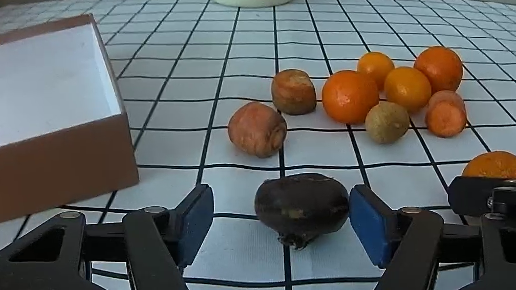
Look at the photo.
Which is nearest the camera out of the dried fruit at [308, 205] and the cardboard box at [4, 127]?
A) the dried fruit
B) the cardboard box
A)
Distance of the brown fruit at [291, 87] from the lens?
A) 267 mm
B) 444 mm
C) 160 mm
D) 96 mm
A)
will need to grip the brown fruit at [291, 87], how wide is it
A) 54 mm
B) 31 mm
B)
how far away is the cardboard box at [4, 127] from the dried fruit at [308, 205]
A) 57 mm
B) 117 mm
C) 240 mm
C)
